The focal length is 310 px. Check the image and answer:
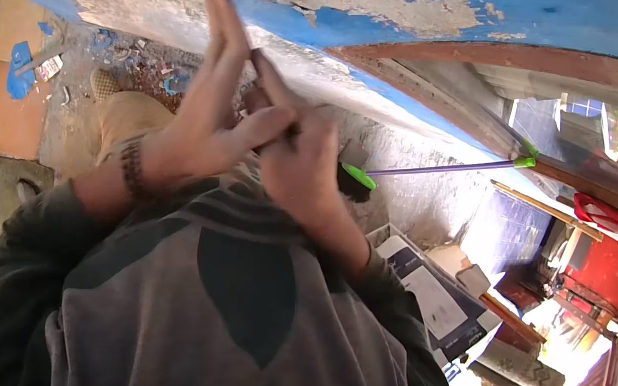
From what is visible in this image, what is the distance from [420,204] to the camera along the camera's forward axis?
6.011 ft

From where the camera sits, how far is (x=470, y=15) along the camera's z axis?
155 mm

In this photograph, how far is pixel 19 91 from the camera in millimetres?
763

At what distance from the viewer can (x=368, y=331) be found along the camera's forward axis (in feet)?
0.76

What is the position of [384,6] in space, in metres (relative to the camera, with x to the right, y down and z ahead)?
(0.065, -0.137, 0.200)

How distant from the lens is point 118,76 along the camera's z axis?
91.1 cm

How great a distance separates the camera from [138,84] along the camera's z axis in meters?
0.96

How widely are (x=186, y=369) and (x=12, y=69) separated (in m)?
1.35

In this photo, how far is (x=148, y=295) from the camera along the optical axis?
157 mm

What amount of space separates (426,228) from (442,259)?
1.257 ft

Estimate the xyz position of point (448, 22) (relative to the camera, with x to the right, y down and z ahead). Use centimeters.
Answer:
(10.7, -11.6, 18.2)

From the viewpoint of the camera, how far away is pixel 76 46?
0.80 metres

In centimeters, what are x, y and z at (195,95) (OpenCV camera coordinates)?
(-8.7, -7.6, 22.0)

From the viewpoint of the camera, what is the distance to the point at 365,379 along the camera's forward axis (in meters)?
0.18
